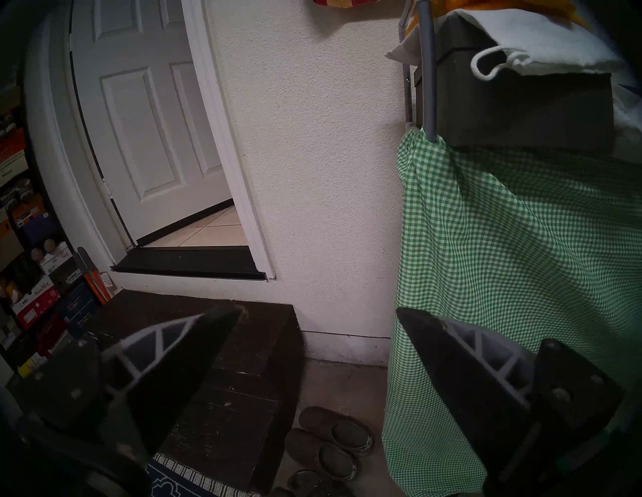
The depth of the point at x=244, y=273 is 0.814 metres.
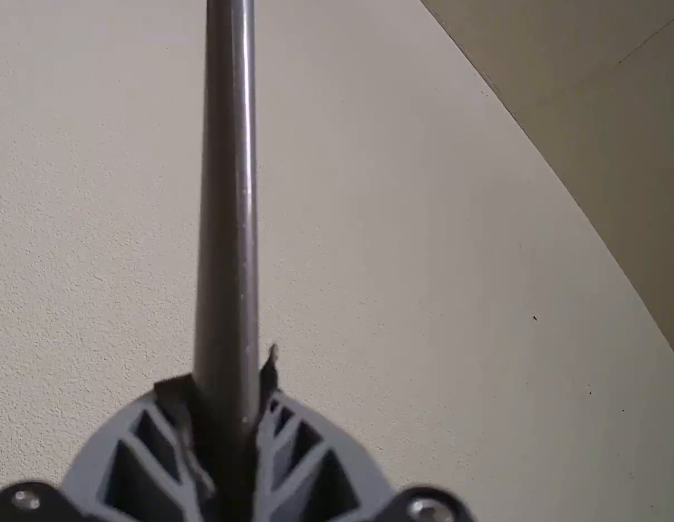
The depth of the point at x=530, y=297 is 1.317 metres.
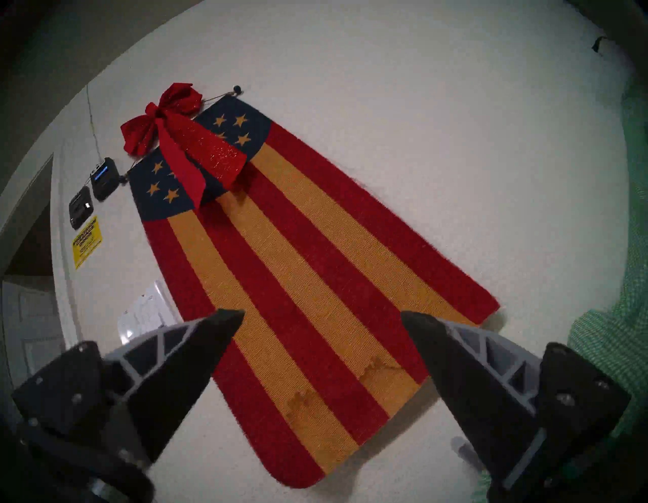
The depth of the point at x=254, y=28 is 0.765 metres.
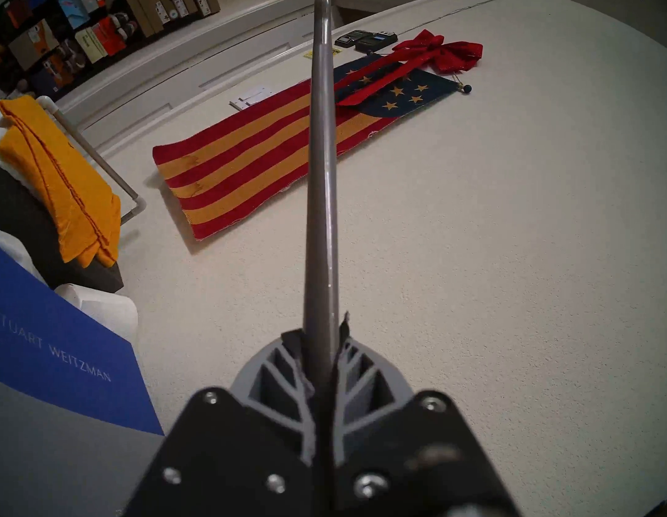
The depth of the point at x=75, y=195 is 0.343 metres.
